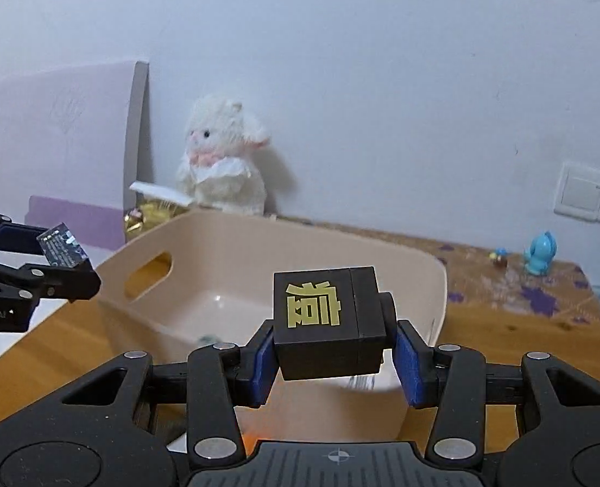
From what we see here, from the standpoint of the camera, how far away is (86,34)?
0.71 m

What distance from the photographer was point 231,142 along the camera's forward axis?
1.998ft

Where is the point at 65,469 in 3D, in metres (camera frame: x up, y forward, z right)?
(-0.035, 0.048, -0.037)

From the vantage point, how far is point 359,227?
0.70m

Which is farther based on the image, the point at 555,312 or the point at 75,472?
the point at 555,312

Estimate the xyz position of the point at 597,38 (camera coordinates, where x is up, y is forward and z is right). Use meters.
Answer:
(0.320, 0.441, 0.450)

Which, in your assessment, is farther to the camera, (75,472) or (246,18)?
(246,18)

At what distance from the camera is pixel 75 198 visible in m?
0.77

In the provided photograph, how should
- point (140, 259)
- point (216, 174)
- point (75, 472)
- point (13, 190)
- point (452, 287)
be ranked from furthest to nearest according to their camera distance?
point (13, 190) > point (216, 174) > point (452, 287) > point (140, 259) > point (75, 472)

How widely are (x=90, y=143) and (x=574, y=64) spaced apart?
2.893 ft

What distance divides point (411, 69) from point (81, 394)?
0.62 metres

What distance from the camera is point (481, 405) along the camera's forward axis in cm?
6.7

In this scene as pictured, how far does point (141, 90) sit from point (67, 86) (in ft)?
0.65

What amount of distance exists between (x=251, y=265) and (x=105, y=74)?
1.776 feet

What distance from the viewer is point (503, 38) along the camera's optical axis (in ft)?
1.64

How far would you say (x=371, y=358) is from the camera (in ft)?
0.42

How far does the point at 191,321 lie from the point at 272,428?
0.698 feet

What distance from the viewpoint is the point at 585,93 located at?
0.49 m

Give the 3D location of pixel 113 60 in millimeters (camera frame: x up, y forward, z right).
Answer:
(373, 717, -395)

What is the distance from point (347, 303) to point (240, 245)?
33.1 centimetres

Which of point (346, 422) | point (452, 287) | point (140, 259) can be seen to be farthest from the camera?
point (452, 287)

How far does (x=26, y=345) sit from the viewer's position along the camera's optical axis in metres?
0.39
